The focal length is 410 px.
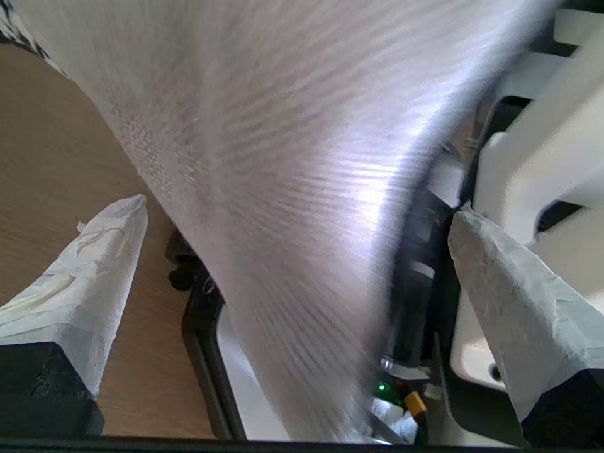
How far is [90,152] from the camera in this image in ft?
1.798

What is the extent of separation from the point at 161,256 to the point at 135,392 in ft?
0.626

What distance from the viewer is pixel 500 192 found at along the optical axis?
11.74 inches

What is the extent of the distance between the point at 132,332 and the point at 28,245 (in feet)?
0.577

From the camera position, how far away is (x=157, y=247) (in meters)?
0.589

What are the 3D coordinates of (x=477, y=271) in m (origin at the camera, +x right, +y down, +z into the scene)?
(0.048, 0.012, 0.116)

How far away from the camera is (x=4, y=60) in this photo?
49.7 centimetres

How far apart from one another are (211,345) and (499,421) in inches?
9.08

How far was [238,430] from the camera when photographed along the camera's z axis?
1.256ft

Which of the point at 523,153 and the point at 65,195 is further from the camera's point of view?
the point at 65,195

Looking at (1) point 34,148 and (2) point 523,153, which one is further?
(1) point 34,148

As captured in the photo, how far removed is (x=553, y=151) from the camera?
0.843ft

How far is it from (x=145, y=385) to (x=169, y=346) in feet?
0.198

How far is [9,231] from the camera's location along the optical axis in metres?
0.470

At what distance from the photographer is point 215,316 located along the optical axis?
0.372 m

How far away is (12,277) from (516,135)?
0.543 m

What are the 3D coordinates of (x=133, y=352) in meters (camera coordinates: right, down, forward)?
(-0.230, 0.173, 0.536)

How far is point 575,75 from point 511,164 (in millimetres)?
64

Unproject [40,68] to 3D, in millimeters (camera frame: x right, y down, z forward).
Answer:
(-357, -217, 526)

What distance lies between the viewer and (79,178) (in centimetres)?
53.4
